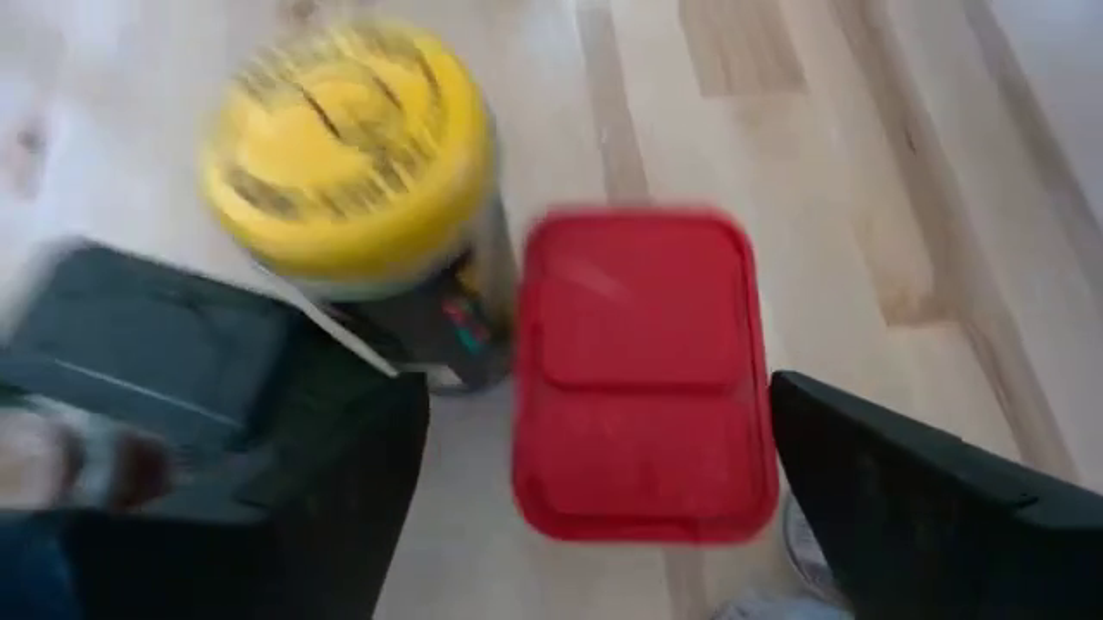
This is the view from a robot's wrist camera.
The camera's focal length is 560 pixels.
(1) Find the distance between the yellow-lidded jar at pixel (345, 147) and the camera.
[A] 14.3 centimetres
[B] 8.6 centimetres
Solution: B
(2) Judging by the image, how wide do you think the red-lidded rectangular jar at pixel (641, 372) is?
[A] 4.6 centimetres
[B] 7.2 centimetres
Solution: A
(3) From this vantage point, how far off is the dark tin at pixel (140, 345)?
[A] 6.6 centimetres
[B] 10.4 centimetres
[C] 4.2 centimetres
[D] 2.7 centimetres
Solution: B
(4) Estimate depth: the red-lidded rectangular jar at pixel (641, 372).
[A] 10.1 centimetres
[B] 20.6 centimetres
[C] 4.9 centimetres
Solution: A
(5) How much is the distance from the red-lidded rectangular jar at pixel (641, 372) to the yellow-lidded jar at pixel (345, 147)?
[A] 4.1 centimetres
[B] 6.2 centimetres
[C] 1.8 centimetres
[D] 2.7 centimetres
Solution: B
